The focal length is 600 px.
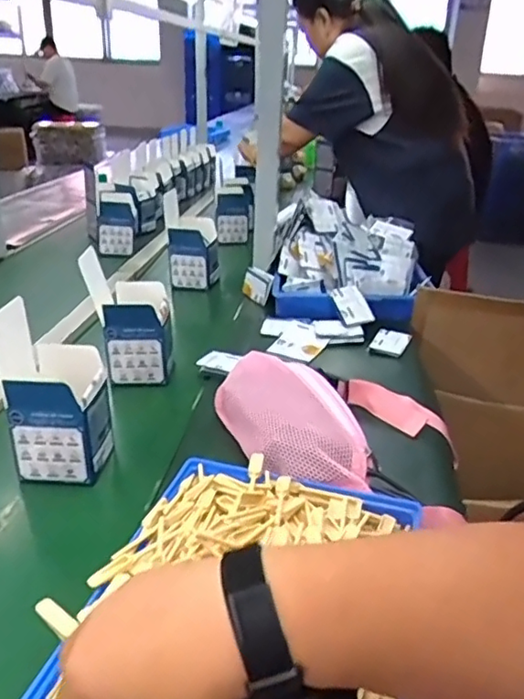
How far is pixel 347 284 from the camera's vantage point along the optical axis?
102.9 cm

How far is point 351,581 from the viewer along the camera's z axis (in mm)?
289

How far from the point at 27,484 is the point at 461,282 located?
1.971 m

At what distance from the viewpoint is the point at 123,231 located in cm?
134.9

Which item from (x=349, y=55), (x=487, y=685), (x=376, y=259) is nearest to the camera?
(x=487, y=685)

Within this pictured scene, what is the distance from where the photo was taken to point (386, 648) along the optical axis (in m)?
0.290

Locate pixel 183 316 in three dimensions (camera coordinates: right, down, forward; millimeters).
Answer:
(-157, -67, 1199)

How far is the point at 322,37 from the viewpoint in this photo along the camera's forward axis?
58.54 inches

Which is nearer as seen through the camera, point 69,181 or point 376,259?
point 376,259

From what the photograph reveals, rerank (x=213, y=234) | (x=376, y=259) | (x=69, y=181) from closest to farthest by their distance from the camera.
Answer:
(x=376, y=259)
(x=213, y=234)
(x=69, y=181)

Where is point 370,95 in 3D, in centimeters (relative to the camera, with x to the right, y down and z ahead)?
(25.6, -59.6, 140.5)

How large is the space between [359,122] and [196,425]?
1.012m

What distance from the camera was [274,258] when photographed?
1.107m

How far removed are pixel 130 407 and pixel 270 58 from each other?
0.664m

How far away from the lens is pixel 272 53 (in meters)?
1.064

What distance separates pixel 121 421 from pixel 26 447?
0.730 ft

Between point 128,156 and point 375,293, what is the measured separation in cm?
99.2

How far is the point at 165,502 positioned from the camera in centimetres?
53.8

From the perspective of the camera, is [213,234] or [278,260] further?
[213,234]

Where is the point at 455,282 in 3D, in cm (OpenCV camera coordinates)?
(74.7, -25.9, 230.0)

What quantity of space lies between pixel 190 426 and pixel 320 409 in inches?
7.88

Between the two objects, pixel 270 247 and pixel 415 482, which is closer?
pixel 415 482

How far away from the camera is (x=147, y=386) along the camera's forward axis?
2.802 ft
